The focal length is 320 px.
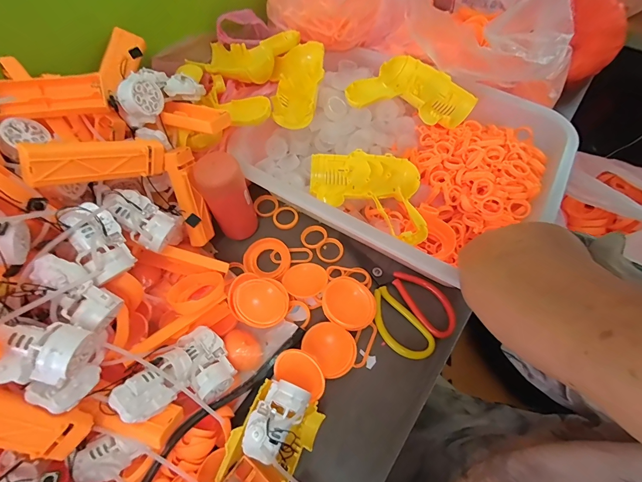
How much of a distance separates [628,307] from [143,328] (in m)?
0.368

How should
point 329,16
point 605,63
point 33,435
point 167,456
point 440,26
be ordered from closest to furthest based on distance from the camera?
point 33,435 < point 167,456 < point 440,26 < point 329,16 < point 605,63

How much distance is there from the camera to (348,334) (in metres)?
0.352

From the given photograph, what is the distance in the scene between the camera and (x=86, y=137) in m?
0.325

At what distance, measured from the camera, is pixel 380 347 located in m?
0.364

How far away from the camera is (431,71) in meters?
0.438

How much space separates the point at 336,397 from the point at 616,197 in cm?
50.3

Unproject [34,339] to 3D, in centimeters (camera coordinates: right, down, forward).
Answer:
(-20.3, 7.0, 22.7)

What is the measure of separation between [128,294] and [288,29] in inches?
16.86

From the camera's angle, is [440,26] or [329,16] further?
[329,16]

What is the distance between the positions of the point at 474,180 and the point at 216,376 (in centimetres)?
36.1

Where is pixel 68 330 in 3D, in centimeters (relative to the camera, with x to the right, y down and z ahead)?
(-18.6, 6.6, 23.6)

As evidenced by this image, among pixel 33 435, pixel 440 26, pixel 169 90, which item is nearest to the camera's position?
pixel 33 435

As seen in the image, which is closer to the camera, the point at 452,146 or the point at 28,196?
the point at 28,196

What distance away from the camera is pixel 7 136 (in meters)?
0.281

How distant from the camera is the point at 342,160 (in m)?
0.404

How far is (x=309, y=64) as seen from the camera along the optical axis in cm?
44.9

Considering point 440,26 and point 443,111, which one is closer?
point 440,26

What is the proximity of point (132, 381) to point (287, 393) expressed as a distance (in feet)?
0.439

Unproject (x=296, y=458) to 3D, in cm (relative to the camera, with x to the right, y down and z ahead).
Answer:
(-2.3, 20.2, 29.8)

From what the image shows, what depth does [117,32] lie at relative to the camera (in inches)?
14.44

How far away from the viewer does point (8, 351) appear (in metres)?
0.225

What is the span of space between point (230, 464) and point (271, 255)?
225 mm
